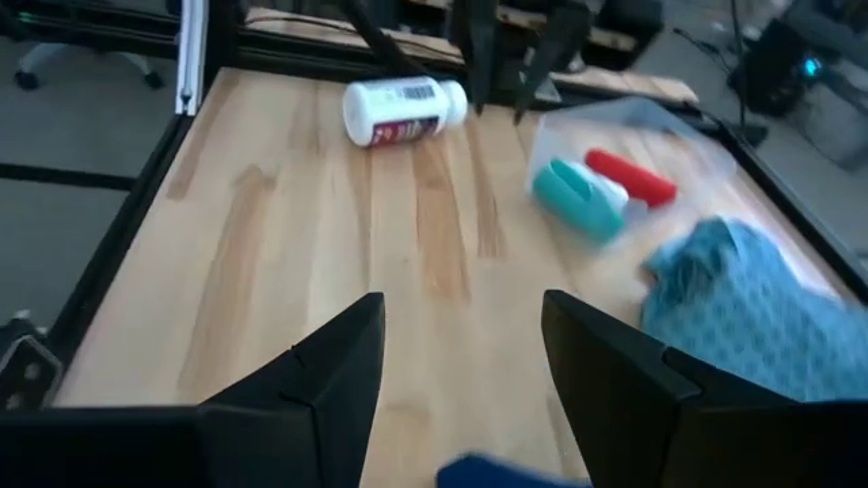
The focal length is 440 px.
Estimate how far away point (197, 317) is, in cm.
31.6
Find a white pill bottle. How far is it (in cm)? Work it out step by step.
Position in the image: (402, 109)
Edges: (402, 79), (408, 140)
Size in the image = sqrt((408 - 402)**2 + (140 - 79)**2) = 61 px
Actual size ~ 6.4 cm
Depth = focal length * actual size / size in the image = 440 * 6.4 / 61 = 46.2 cm
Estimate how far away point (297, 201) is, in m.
0.415
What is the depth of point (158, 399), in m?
0.277
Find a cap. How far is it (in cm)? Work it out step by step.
Position in the image: (453, 90)
Edges: (452, 80), (458, 124)
Size in the image = sqrt((458 - 452)**2 + (124 - 80)**2) = 44 px
Actual size ~ 5.1 cm
Depth = focal length * actual size / size in the image = 440 * 5.1 / 44 = 51.0 cm
